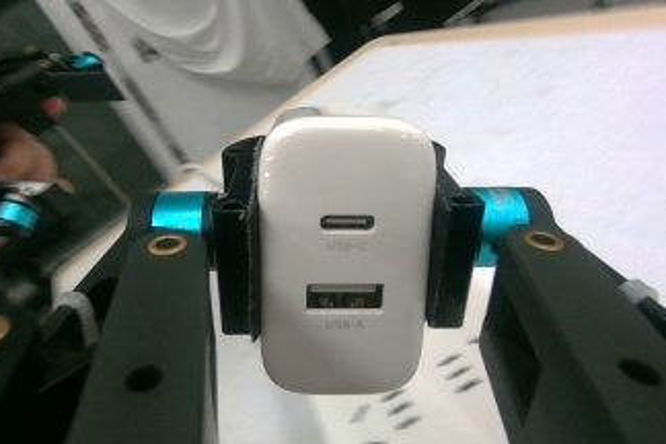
Depth estimate for the white USB charger @ (346,249), please.
[a] 4.8 cm
[b] 2.6 cm
[c] 16.6 cm
[d] 9.0 cm
Answer:
[d]
Estimate the white USB charger @ (346,249)'s real width, not how big it looks in the image.
[a] 3.4 cm
[b] 7.0 cm
Answer:
[a]
How long is the white USB charger @ (346,249) in actual size?
[a] 5.8 cm
[b] 4.1 cm
Answer:
[a]
